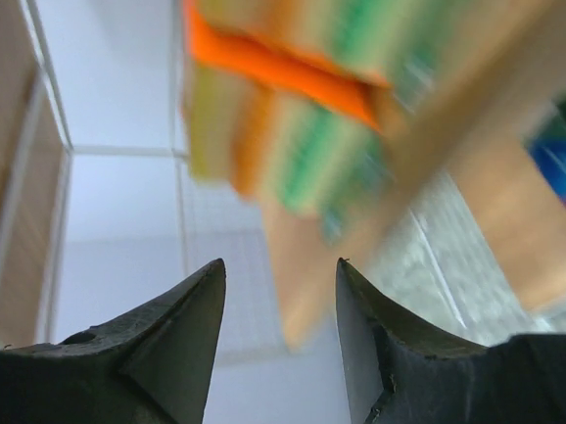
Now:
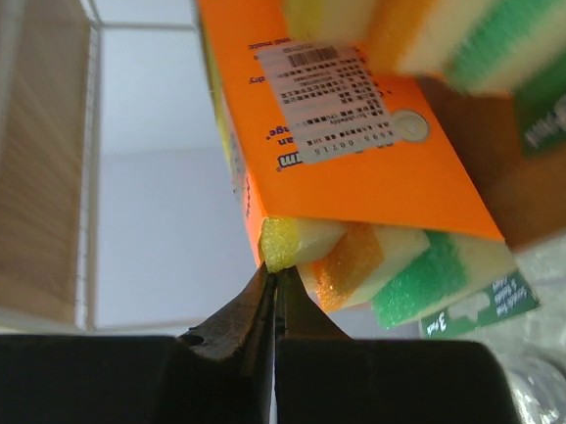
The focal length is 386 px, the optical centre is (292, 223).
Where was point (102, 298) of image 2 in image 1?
hidden
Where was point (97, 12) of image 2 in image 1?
[69, 139]
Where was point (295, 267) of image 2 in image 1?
moved
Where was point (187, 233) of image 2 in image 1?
hidden
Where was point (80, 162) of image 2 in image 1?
[46, 248]
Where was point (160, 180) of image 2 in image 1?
[105, 267]
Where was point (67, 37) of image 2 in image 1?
[46, 159]
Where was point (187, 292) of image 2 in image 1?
hidden
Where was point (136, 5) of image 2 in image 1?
[98, 128]
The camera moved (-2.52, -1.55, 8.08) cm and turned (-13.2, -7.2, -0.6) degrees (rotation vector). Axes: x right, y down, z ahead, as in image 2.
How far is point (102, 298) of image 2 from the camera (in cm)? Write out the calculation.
In image 1: hidden, so can't triangulate
Depth by eye ≈ 65.6 cm
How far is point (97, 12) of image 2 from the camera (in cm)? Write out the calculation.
In image 1: (69, 139)
Lens distortion: small
Without the rotation = (69, 139) rotated by (13.2, 7.2, 0.6) degrees = (117, 46)
Shift in y = 46 - 12 = 34 px
Pixels from centre = 46 - 223 = -177 px
Depth = (focal length · move down - pixels from centre · move ahead) / shift = (386 · (-1.55) - (-177) · 8.08) / 34 = (-598.3 - (-1430.16)) / 34 = 831.86 / 34 = 24.5 cm
